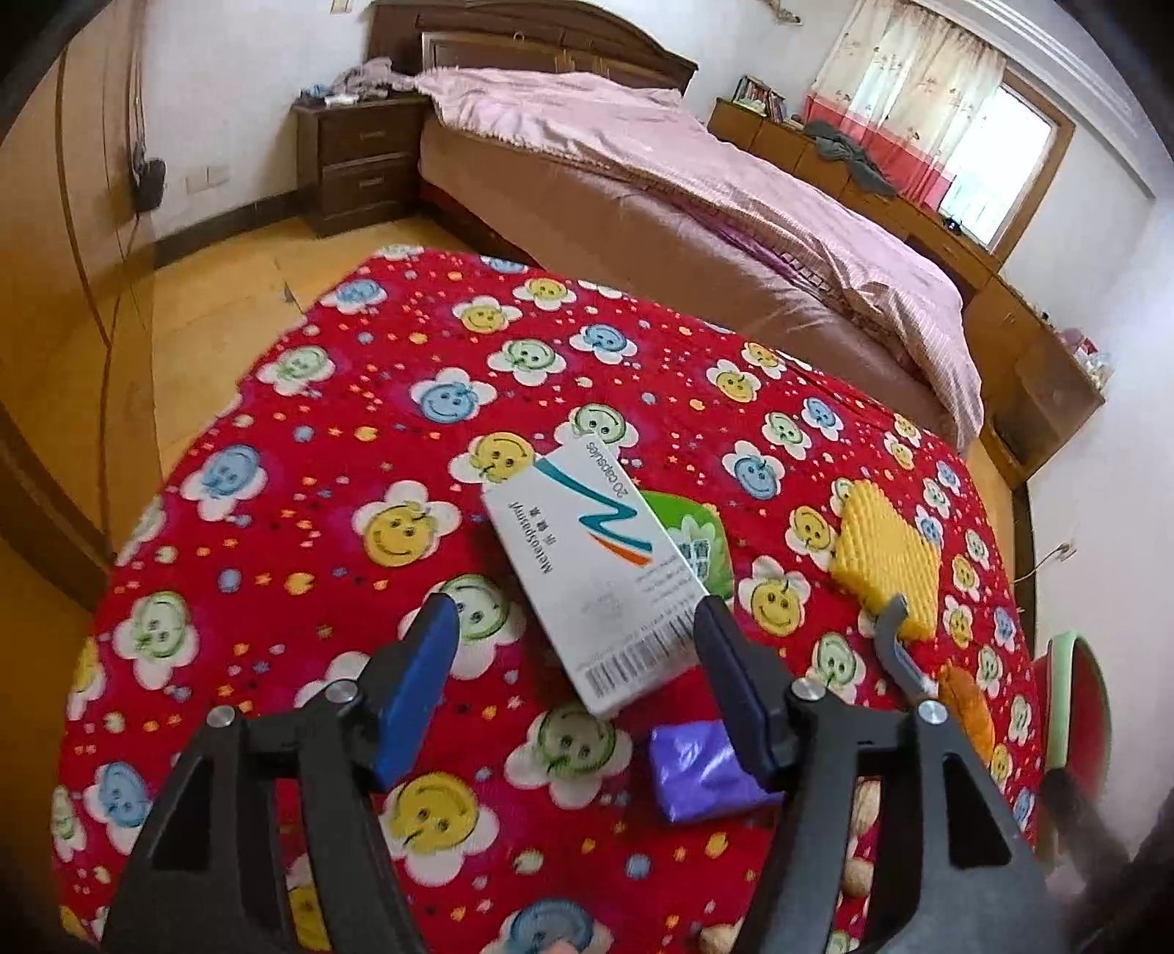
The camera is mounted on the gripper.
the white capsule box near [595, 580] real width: 2 inches
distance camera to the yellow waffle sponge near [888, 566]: 8 inches
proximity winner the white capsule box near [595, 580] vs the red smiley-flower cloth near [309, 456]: the white capsule box
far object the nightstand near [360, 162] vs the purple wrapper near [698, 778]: the nightstand
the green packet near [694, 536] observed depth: 6 inches
